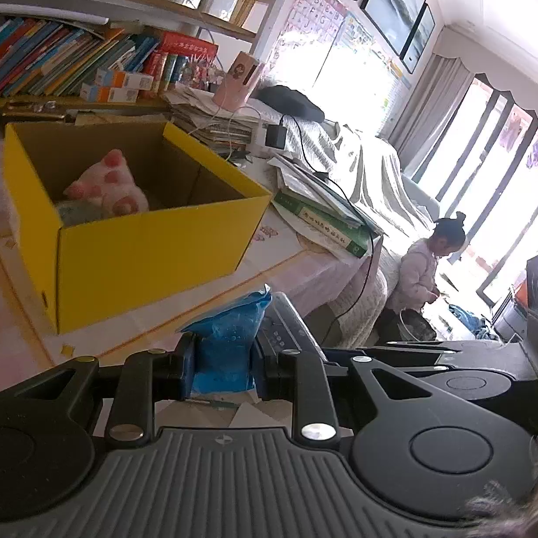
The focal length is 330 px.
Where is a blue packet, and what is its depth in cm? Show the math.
Location: (227, 331)
Opposite edges: (224, 305), (242, 390)
Apparent size = sqrt((242 - 224)^2 + (390 - 305)^2) = 87 px
Physical size ≈ 3.7 cm
Depth = focal length * physical size / apparent size = 330 * 3.7 / 87 = 14.0 cm
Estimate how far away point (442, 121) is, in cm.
287.1
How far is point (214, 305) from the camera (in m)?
0.365
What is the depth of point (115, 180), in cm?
36.2
